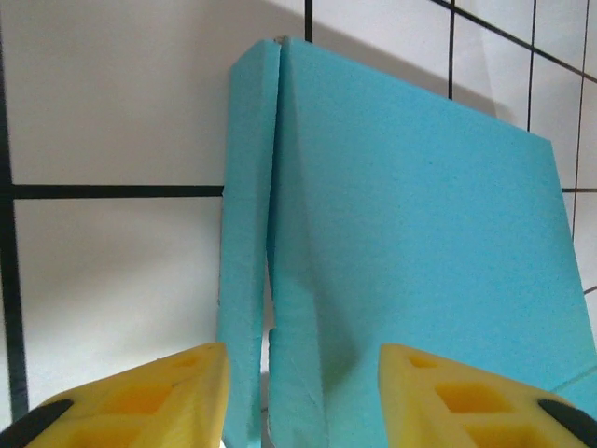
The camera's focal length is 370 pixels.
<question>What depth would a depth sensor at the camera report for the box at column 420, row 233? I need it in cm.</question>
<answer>13.4 centimetres</answer>
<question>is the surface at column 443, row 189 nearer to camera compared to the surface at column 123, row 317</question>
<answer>no</answer>
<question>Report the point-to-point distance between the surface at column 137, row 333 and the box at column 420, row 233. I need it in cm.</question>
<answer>10.2 centimetres</answer>
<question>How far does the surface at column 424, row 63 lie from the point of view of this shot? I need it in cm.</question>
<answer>19.1 centimetres</answer>
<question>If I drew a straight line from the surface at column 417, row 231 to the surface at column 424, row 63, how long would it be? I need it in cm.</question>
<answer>10.7 centimetres</answer>
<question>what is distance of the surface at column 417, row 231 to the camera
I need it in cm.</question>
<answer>13.3 centimetres</answer>
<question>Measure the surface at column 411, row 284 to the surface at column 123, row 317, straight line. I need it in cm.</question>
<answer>9.4 centimetres</answer>
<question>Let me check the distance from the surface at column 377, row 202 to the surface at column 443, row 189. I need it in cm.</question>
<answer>4.2 centimetres</answer>
